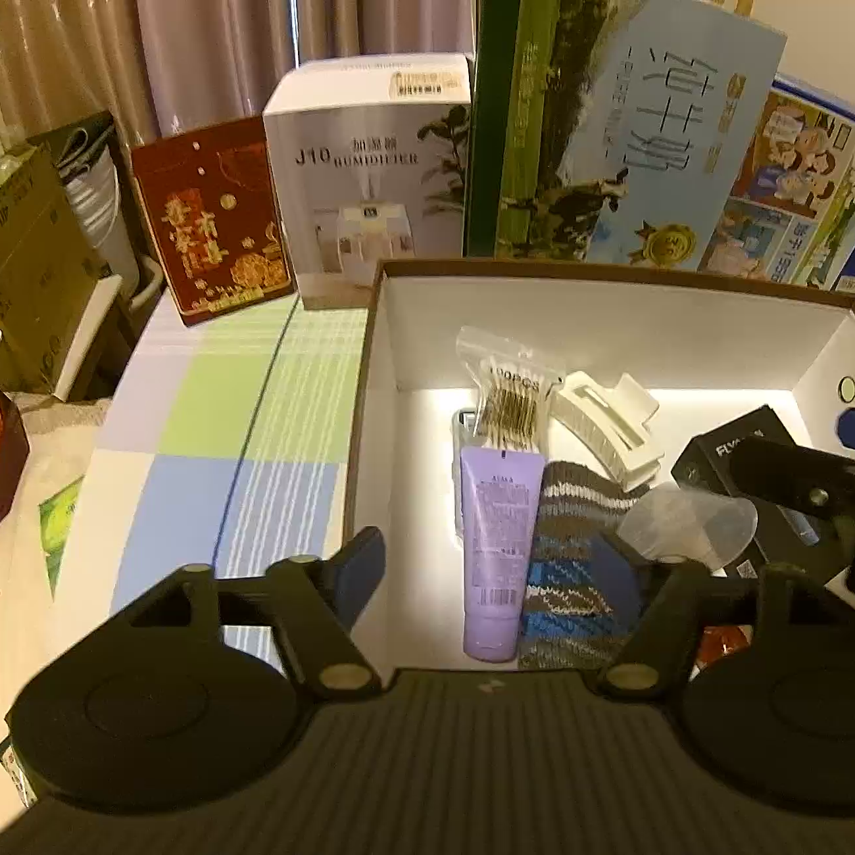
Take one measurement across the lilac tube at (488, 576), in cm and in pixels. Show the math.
True size ~ 11.1 cm
Opposite edges: (479, 659), (503, 450)
Apparent size = sqrt((503 - 479)**2 + (659 - 450)**2) = 210 px
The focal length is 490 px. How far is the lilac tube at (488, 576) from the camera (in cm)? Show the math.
Distance from the camera = focal length * true size / apparent size = 490 * 11.1 / 210 = 25.9 cm
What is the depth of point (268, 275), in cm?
36.4
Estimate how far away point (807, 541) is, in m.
0.249
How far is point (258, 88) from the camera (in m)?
0.907
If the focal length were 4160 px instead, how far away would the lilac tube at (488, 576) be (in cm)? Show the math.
Distance from the camera = focal length * true size / apparent size = 4160 * 11.1 / 210 = 219.9 cm
